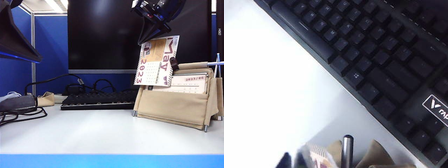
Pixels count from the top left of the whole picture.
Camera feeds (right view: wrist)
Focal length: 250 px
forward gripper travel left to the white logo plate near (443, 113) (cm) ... 13
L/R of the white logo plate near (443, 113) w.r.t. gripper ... right
